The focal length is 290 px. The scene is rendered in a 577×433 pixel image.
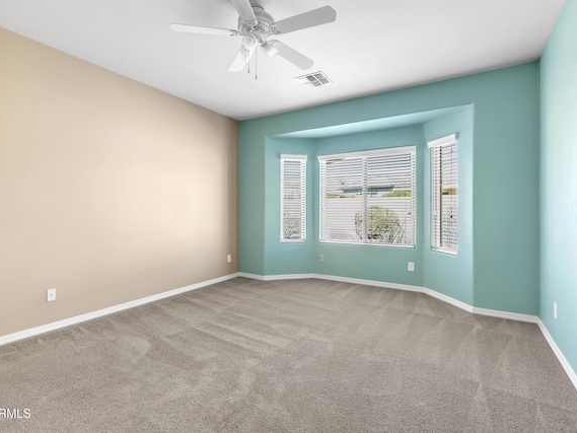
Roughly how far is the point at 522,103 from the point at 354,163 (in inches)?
90.5

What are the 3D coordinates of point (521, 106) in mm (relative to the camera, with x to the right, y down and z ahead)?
(2583, -1214, 3246)

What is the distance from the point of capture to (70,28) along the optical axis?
258 cm

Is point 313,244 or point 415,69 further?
point 313,244

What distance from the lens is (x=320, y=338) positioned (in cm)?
281

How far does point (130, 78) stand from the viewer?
3.59m

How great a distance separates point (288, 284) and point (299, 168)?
82.2 inches

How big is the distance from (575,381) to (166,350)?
3116mm

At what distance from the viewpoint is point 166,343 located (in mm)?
2655

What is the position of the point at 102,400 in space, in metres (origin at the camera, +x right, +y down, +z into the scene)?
(-1.20, 1.19, 1.84)

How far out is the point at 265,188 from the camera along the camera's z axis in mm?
5083

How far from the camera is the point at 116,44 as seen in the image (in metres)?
2.81

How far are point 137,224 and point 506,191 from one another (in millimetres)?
4487

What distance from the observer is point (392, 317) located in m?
3.34

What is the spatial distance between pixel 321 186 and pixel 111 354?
3931 millimetres

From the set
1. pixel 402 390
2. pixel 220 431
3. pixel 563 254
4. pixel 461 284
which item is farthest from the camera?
pixel 461 284

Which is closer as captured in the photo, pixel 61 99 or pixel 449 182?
pixel 61 99

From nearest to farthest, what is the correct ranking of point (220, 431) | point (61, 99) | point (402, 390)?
point (220, 431) → point (402, 390) → point (61, 99)

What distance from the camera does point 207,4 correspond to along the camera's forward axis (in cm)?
229

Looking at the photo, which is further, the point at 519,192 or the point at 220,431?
the point at 519,192

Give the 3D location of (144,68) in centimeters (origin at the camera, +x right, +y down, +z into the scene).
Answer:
(-167, -172, 331)

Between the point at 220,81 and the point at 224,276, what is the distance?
3.14 m

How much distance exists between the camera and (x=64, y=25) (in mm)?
2534
